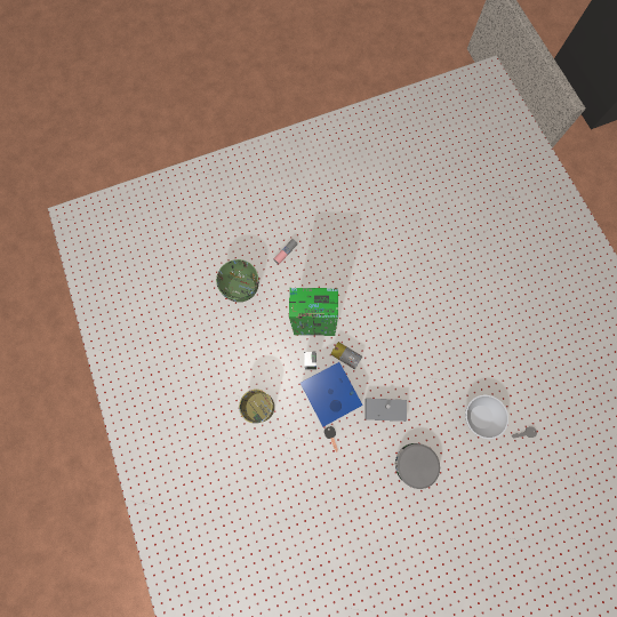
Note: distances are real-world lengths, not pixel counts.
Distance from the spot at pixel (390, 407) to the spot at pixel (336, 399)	5 inches
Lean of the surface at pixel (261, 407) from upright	90°
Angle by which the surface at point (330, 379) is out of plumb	90°
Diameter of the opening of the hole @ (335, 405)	1 inch
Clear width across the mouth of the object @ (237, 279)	3 inches
